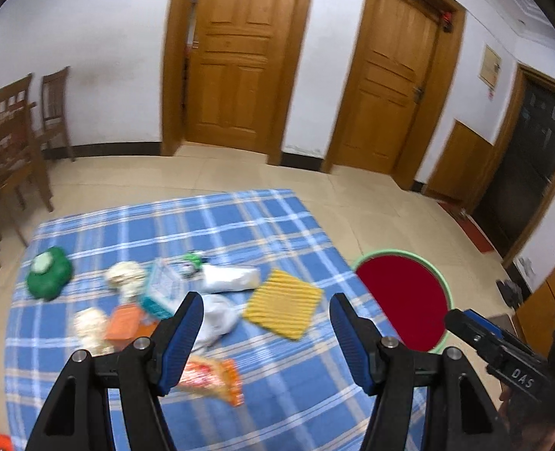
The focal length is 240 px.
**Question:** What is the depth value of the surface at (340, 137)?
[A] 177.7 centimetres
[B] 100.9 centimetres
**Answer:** [A] 177.7 centimetres

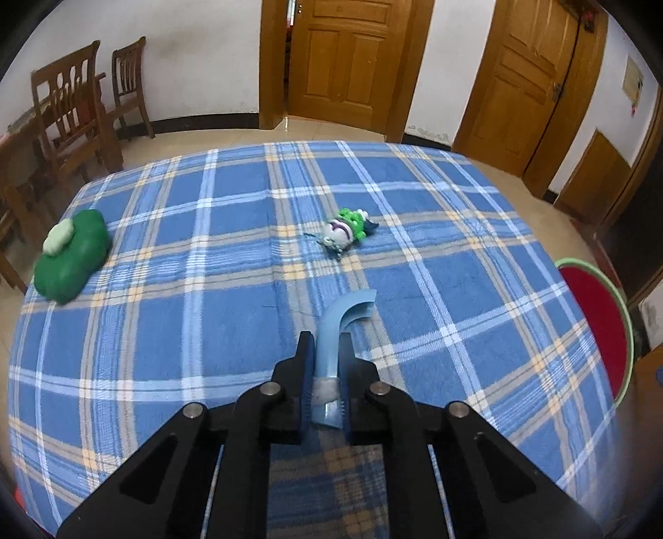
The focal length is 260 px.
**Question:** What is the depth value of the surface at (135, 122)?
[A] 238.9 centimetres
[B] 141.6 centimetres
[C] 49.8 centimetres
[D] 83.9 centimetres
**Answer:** [B] 141.6 centimetres

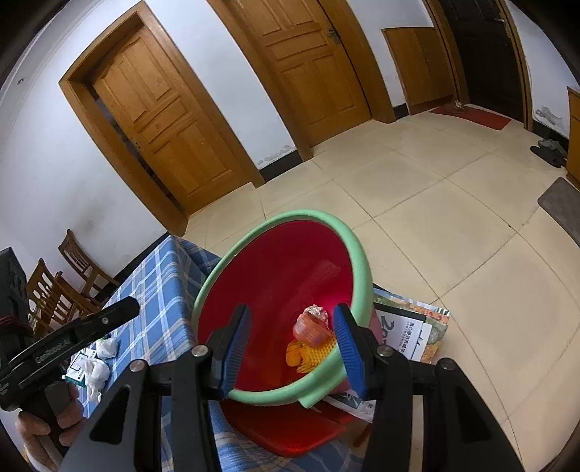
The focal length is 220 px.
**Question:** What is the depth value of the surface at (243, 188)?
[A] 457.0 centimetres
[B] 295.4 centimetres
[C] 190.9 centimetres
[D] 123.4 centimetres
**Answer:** [C] 190.9 centimetres

